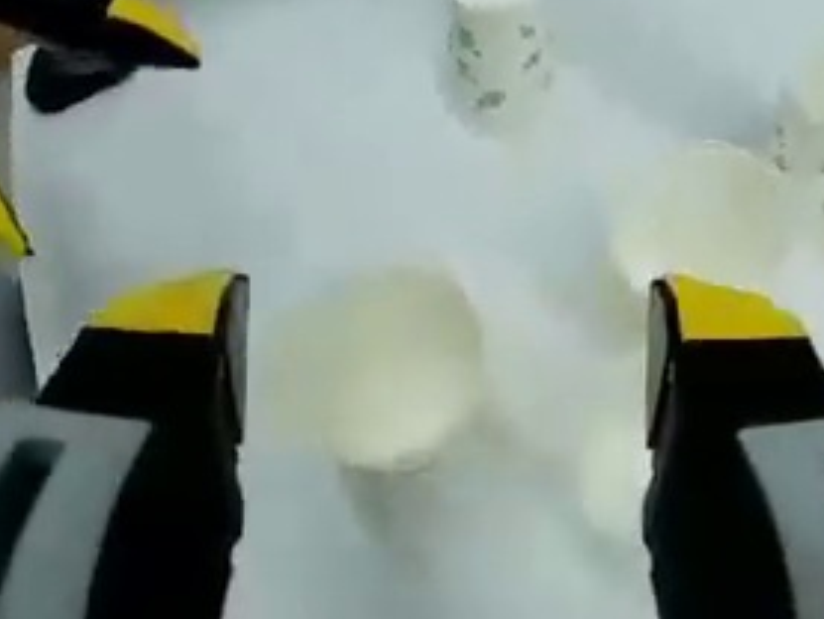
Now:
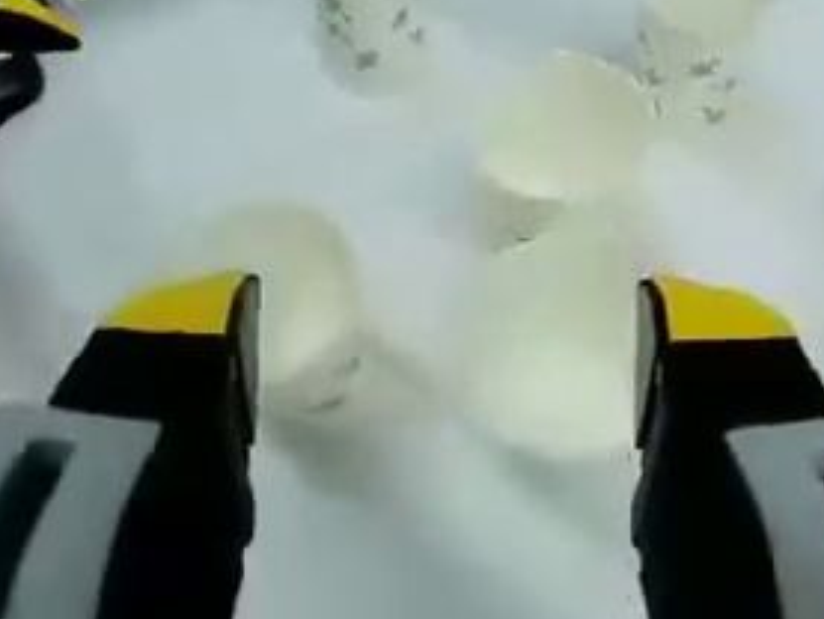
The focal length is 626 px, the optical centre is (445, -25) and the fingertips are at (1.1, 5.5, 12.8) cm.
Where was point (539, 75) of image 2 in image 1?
[671, 146]
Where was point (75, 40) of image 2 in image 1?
[195, 59]
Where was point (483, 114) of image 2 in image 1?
[611, 181]
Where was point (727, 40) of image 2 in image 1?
out of view
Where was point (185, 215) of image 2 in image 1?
[288, 239]
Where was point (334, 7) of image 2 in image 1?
[467, 42]
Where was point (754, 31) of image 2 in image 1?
out of view
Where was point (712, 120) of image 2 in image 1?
out of view
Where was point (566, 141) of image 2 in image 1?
[705, 236]
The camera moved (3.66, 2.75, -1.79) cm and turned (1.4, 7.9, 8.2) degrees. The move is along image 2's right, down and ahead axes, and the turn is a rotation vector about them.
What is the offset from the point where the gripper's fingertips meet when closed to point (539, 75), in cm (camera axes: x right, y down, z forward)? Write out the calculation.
Same point in image 1: (671, 146)
Lens distortion: too large to triangulate
Depth by eye ≈ 24.8 cm
Right of the camera ≈ 3.8 cm
Down from the camera ≈ 4.1 cm
Offset = (right, down, depth) − fingertips = (3.8, 4.1, 24.8) − (1.1, 5.5, 12.8) = (2.7, -1.4, 12.0) cm
Between the fingers? no
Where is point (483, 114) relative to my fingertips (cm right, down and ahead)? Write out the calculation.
Same point in image 1: (611, 181)
Lens distortion: too large to triangulate
Depth by eye ≈ 34.6 cm
Right of the camera ≈ 2.2 cm
Down from the camera ≈ 7.8 cm
Offset = (right, down, depth) − fingertips = (2.2, 7.8, 34.6) − (1.1, 5.5, 12.8) = (1.1, 2.3, 21.8) cm
Between the fingers? no
